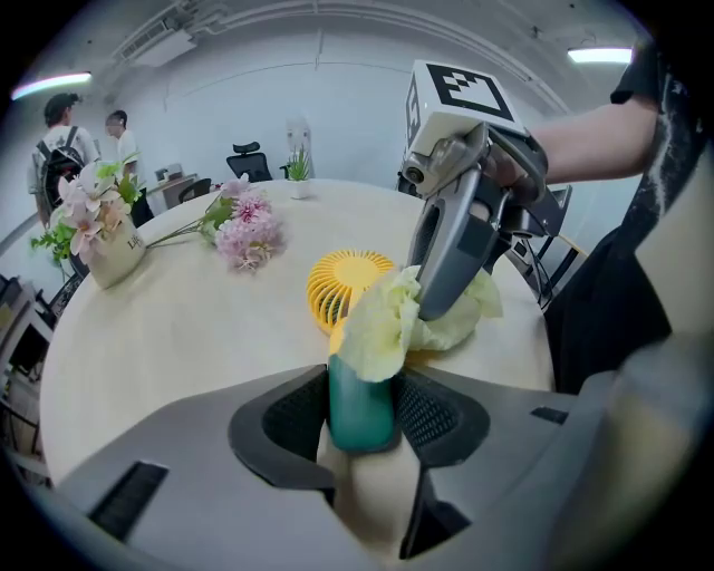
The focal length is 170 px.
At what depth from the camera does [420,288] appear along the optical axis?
4.17 inches

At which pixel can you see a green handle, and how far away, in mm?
(360, 400), 78 mm

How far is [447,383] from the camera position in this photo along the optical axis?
6.5cm

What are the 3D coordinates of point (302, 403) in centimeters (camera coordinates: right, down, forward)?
(-2.4, 5.4, 6.6)

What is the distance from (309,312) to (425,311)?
9.9cm

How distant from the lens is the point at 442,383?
6.5cm

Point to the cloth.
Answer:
(384,325)

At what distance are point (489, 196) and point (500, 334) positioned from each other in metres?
0.155

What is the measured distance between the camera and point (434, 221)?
0.440ft

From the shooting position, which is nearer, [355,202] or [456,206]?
[456,206]

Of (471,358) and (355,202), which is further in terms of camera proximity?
(355,202)

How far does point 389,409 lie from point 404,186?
195.9 cm

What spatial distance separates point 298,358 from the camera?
11.8 centimetres

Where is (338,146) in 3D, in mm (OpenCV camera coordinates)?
(-254, -1991, 2038)

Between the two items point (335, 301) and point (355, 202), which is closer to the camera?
point (335, 301)

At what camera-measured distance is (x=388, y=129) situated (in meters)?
1.898

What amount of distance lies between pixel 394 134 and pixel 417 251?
9.302ft

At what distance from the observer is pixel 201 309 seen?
0.446ft

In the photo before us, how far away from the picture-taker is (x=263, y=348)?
4.72 inches
